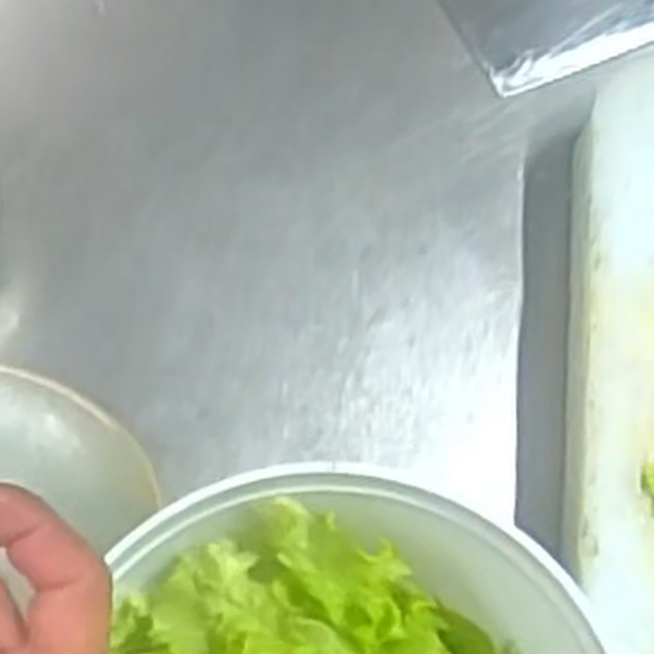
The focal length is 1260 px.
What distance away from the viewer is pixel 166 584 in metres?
0.460

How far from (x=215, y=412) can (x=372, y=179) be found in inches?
5.86

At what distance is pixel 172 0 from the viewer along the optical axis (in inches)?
27.32

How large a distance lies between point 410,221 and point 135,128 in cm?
15.1

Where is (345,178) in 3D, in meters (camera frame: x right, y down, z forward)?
(0.009, -0.076, 0.649)

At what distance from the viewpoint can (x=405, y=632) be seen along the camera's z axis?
43.5cm

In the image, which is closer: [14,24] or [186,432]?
[186,432]

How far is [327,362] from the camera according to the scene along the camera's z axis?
0.608 metres

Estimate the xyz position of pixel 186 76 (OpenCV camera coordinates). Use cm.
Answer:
(-7.5, -13.2, 67.2)

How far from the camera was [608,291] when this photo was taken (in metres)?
0.572

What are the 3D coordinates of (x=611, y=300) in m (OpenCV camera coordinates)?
(0.127, -0.011, 0.570)

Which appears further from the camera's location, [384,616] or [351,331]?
[351,331]

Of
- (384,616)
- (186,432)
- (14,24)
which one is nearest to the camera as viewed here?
(384,616)

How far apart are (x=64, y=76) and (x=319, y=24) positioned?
0.456 feet

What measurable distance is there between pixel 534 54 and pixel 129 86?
0.215 m

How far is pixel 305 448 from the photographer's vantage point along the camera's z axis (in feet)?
1.941

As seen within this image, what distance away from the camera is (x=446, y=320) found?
2.038 feet

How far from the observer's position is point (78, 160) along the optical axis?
2.124 feet

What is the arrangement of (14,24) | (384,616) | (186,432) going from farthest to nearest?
(14,24) → (186,432) → (384,616)

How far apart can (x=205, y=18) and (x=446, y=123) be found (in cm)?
14.3

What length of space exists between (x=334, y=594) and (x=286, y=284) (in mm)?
209

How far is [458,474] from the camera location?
59.1 centimetres
